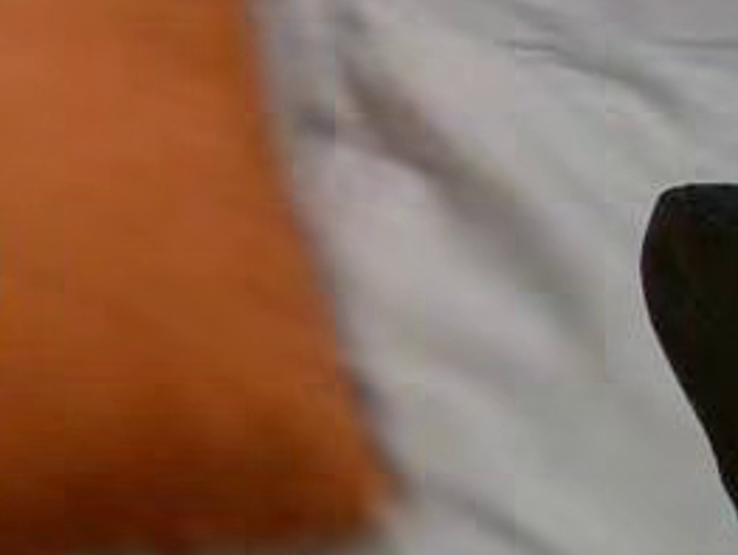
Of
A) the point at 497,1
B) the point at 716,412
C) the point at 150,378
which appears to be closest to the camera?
the point at 716,412

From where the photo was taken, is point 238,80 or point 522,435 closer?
point 522,435

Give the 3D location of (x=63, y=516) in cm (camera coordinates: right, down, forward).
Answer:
(-8.6, 6.7, 32.3)

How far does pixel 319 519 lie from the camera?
0.34 metres

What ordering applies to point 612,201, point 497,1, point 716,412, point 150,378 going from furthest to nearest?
point 497,1, point 612,201, point 150,378, point 716,412

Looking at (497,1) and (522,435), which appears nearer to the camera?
(522,435)

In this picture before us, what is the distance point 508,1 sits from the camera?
0.60 m

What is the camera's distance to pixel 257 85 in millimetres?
468

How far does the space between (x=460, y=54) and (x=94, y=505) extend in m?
0.24

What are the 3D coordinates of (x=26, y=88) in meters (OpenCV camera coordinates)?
(-0.126, -0.069, 0.405)

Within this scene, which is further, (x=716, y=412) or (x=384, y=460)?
(x=384, y=460)

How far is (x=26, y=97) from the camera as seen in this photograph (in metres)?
0.40

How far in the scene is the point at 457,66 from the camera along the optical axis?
18.24 inches

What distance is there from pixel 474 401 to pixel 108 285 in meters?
0.12

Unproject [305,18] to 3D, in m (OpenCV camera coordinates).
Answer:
(-0.034, -0.140, 0.605)

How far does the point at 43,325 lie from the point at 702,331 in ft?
0.85

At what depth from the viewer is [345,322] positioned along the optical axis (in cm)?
39.8

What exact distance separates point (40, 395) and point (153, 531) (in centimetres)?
5.1

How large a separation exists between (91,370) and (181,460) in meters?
0.04

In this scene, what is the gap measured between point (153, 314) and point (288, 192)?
11.0 cm

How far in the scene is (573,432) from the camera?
35.3 centimetres

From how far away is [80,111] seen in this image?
1.297ft

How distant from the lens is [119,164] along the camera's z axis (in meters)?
0.38
